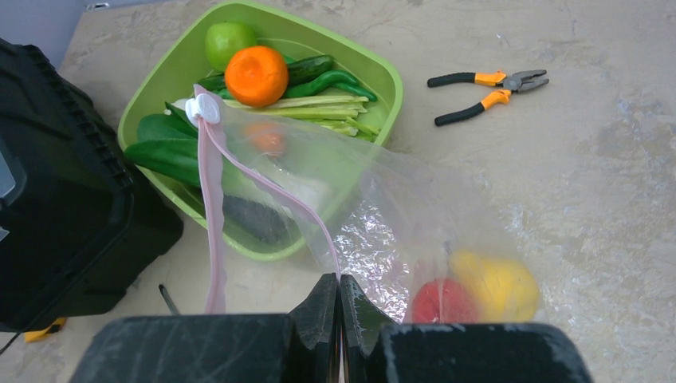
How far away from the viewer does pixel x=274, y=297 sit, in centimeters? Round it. Looks like 43 centimeters.
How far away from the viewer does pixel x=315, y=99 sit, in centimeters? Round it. Looks like 48 centimeters.
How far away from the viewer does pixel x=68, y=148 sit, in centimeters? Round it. Looks like 40 centimeters.
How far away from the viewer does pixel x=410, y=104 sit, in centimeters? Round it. Looks like 47 centimeters.
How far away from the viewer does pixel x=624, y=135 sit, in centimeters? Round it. Looks like 39 centimeters.
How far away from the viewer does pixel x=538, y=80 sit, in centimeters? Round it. Looks like 42 centimeters.
